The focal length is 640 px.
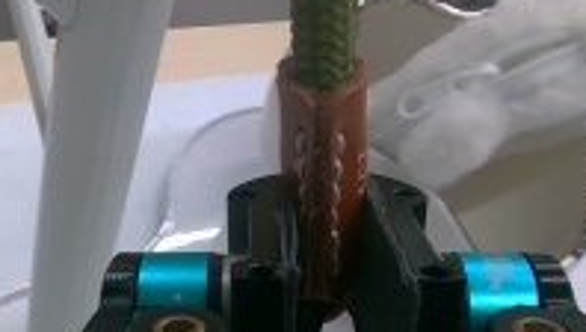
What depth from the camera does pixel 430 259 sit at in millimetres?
86

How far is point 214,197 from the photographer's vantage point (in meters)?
0.27

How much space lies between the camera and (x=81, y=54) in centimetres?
12.0

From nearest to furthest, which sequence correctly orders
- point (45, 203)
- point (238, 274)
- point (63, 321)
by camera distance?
1. point (238, 274)
2. point (45, 203)
3. point (63, 321)

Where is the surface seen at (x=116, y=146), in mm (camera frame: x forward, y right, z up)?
(135, -37, 4)

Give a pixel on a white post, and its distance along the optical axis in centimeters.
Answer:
(113, 93), 12.5 centimeters

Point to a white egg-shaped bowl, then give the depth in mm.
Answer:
(537, 185), 278 mm

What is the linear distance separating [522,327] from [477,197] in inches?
8.96

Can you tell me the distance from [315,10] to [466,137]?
91 mm

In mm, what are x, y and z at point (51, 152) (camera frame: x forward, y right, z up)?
(136, -52, 3)

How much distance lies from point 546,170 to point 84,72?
0.702 feet

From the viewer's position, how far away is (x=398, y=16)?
9.38 inches

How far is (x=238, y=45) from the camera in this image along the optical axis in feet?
1.38

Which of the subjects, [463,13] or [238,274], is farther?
[463,13]

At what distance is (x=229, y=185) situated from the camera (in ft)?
0.92

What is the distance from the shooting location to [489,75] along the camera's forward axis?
0.581 ft

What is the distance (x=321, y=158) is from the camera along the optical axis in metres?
0.10

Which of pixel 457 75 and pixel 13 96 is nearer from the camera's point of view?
pixel 457 75

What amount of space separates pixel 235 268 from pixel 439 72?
11.7 cm
